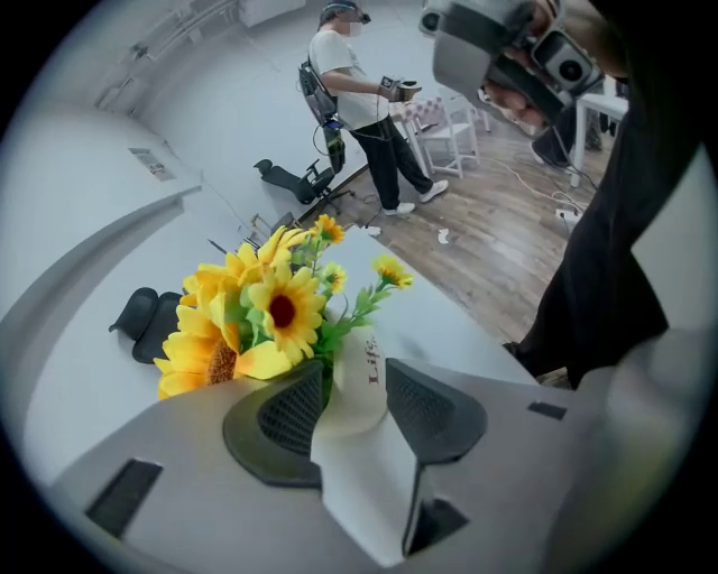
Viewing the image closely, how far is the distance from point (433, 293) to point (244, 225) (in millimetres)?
2740

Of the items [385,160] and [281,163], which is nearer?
[385,160]

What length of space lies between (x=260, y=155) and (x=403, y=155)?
1947mm

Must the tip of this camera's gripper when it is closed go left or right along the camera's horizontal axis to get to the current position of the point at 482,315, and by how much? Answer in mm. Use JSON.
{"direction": "right", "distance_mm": 659}

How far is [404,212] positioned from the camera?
1.508 m

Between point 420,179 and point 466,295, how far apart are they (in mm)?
1078

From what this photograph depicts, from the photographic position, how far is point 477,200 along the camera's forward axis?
116.4 cm

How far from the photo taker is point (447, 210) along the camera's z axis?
1.276 metres

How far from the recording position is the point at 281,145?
1.853 meters

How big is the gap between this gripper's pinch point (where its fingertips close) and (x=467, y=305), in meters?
0.946

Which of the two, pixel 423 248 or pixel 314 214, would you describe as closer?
pixel 423 248

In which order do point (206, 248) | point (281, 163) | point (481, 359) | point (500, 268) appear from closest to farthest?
point (481, 359), point (500, 268), point (206, 248), point (281, 163)

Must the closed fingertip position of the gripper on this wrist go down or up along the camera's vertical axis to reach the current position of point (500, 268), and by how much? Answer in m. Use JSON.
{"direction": "up", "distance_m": 0.134}

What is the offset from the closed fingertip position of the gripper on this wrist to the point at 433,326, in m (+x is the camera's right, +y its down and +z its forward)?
(0.071, -0.007, 0.052)

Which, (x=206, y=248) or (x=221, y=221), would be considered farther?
(x=221, y=221)

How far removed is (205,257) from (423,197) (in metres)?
2.101

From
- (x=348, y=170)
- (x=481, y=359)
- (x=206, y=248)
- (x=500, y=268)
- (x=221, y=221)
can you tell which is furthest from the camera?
(x=348, y=170)

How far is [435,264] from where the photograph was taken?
42.10 inches

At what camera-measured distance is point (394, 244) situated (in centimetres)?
135.6

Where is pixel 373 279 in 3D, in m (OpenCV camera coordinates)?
(0.023, -0.003, 0.233)

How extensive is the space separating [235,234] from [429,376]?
2.503 meters

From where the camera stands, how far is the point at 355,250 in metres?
0.288

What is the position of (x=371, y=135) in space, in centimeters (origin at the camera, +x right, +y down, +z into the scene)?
(11.3, -108.1, 100.6)

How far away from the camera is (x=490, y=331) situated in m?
0.702

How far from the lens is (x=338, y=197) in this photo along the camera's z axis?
7.941ft

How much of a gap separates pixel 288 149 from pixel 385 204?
1734 millimetres

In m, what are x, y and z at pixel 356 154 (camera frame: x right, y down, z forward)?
(-0.004, -2.098, 2.378)
